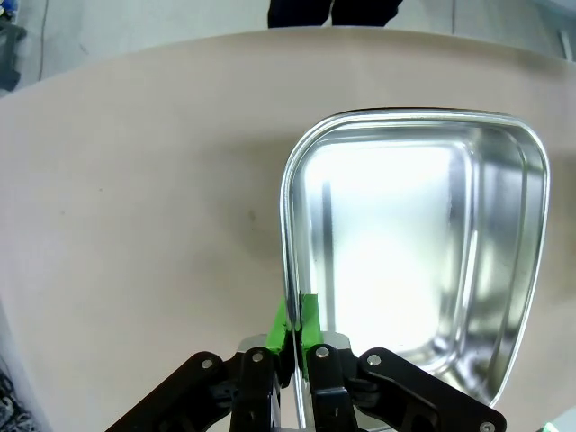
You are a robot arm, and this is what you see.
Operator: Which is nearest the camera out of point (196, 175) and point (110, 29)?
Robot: point (196, 175)
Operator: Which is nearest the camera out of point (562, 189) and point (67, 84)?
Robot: point (67, 84)
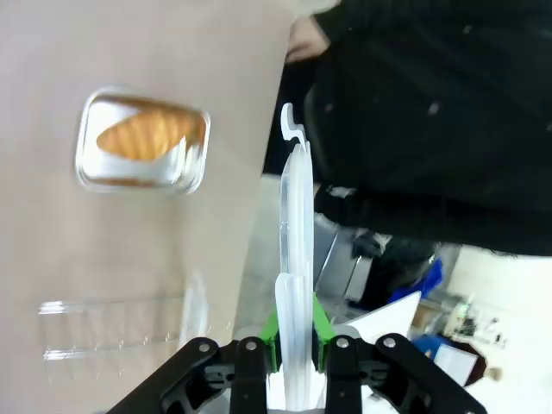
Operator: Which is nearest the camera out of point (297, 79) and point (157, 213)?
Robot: point (157, 213)
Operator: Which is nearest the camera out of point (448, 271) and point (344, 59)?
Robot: point (344, 59)
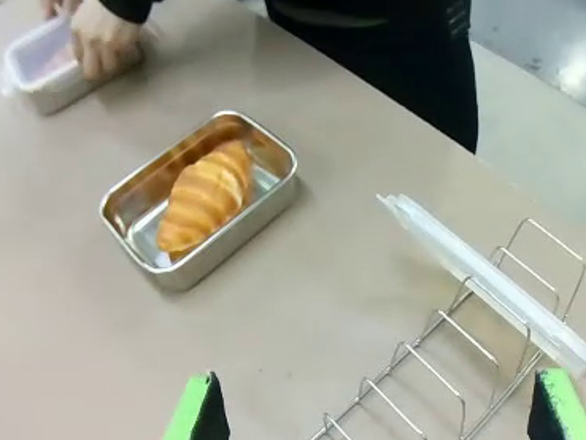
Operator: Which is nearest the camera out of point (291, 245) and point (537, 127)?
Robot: point (291, 245)
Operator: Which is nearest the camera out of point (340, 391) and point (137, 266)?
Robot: point (340, 391)
